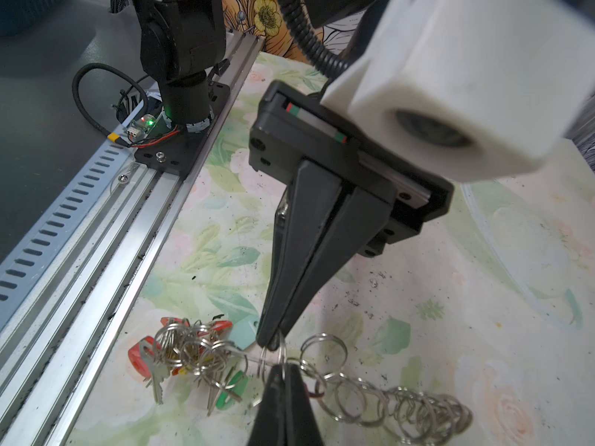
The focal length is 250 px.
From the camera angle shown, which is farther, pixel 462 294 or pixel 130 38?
pixel 130 38

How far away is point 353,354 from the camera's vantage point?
0.246 metres

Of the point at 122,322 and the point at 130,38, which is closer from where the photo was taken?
the point at 122,322

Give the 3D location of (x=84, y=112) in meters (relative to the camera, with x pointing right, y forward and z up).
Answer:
(-0.290, 0.332, 0.140)

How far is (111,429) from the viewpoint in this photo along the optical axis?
17.8 centimetres

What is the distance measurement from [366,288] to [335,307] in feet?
0.148

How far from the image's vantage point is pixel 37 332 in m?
0.200

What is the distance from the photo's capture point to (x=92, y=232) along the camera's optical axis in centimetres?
25.8

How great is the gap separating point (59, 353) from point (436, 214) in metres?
0.302

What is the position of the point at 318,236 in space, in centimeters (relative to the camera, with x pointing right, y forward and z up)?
(0.9, 11.2, -0.6)

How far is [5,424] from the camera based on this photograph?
169mm

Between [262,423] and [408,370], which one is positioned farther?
[408,370]

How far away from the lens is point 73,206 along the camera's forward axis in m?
0.269

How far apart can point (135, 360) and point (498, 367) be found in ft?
1.189

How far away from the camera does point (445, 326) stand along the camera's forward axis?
0.935ft

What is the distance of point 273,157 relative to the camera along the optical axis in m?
0.126

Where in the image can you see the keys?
[182, 357]

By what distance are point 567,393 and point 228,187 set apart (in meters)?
0.437
